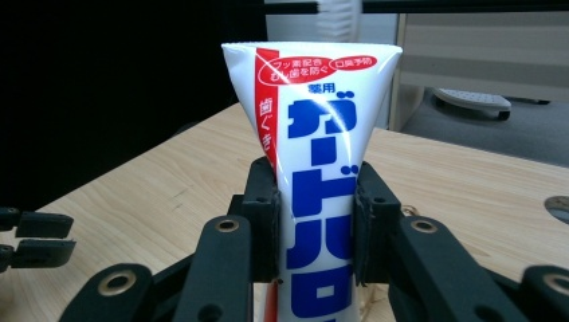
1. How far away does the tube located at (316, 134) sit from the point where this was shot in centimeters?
8.2 centimeters.
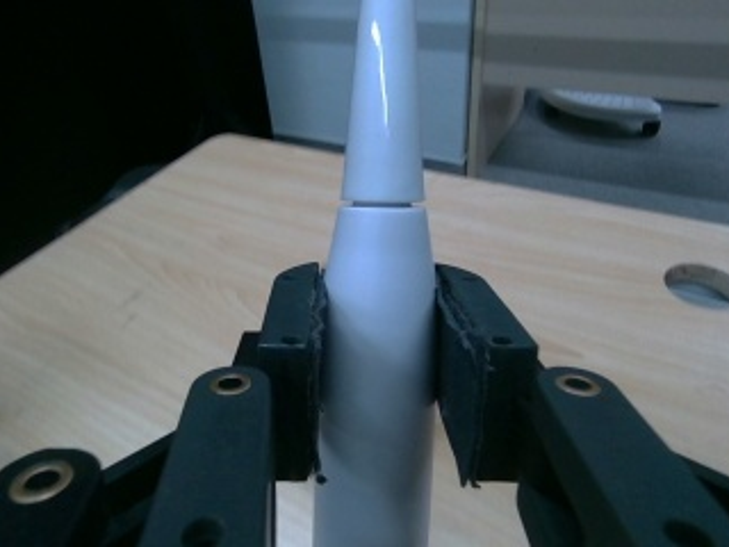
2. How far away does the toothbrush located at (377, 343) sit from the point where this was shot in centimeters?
9.2 centimeters.
